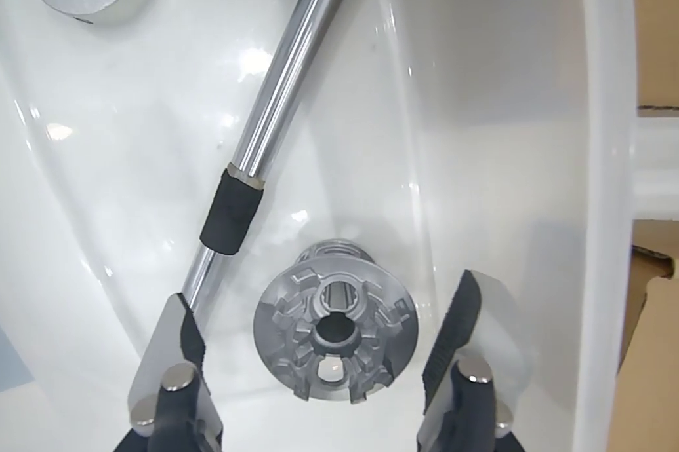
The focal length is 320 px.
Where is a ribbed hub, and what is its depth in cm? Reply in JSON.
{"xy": [334, 337], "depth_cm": 10.9}
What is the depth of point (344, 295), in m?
0.108
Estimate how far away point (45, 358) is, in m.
0.186
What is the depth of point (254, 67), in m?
0.134
